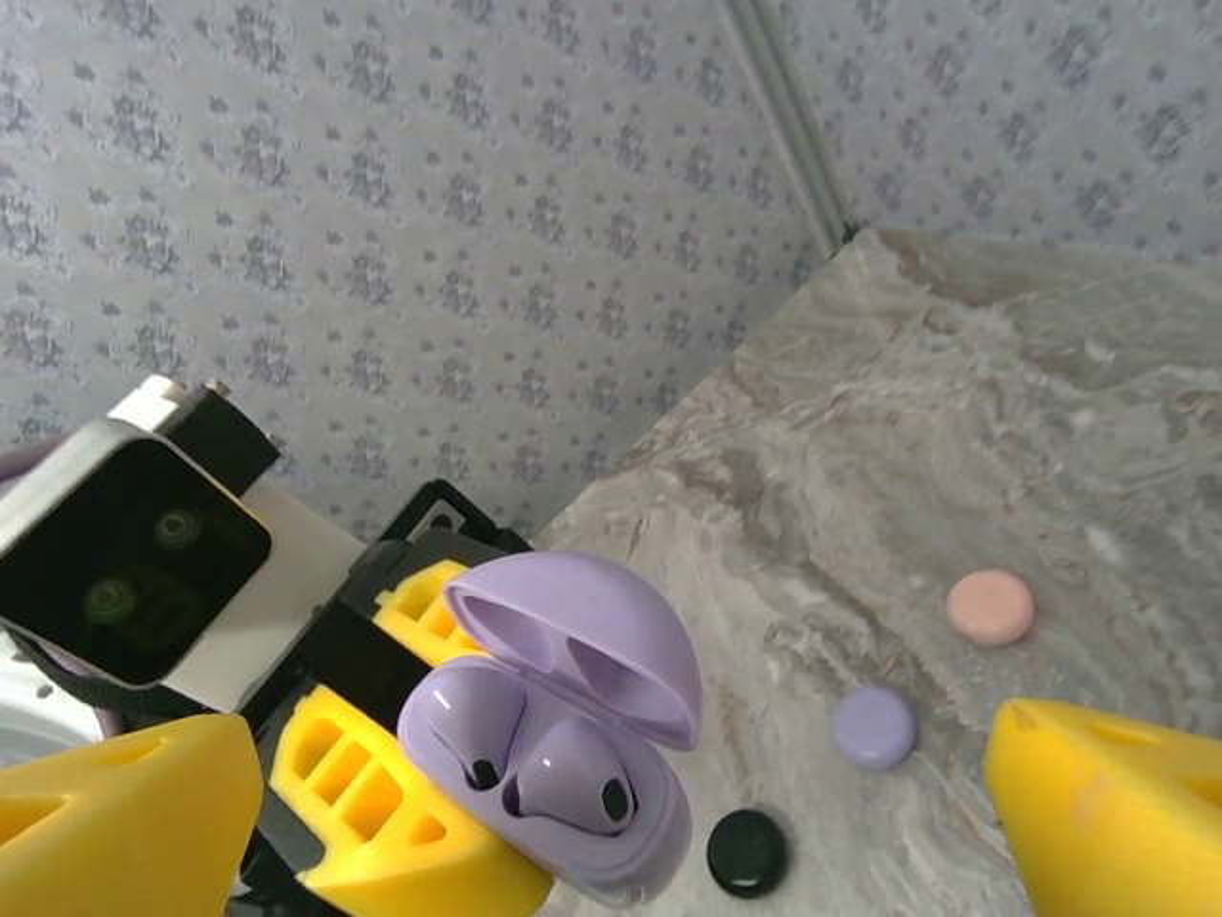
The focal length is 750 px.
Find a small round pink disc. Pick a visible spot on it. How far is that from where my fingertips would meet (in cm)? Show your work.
Where the fingertips would meet: pixel (622, 741), depth: about 9.3 cm
Small round pink disc: pixel (990, 606), depth: about 45.5 cm
Forward = object depth - fingertip depth = 45.5 - 9.3 = 36.2 cm
Right of the fingertips: about 23.0 cm
Down from the fingertips: about 5.5 cm
Distance = sqrt(forward^2 + right^2 + down^2) = sqrt(36.2^2 + 23.0^2 + 5.5^2) = 43.2 cm
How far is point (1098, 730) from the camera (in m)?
0.079
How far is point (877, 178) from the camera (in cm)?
81.8
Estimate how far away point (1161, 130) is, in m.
0.544
